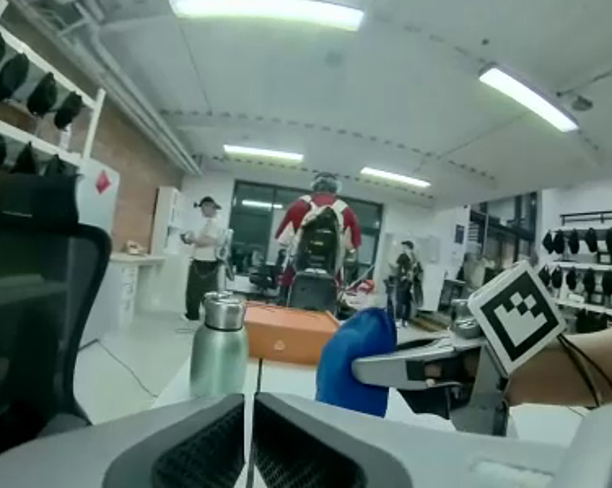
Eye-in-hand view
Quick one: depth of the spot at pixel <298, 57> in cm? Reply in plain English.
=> 219 centimetres from the camera.
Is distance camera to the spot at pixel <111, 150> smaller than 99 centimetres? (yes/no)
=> no
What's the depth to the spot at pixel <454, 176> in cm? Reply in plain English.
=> I'd say 413 centimetres.
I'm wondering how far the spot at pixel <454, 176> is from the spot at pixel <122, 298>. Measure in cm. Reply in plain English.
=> Approximately 522 centimetres.
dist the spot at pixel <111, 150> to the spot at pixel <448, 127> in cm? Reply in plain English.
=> About 419 centimetres.
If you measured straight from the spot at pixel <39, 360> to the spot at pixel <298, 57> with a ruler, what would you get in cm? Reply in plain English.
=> I get 288 centimetres.
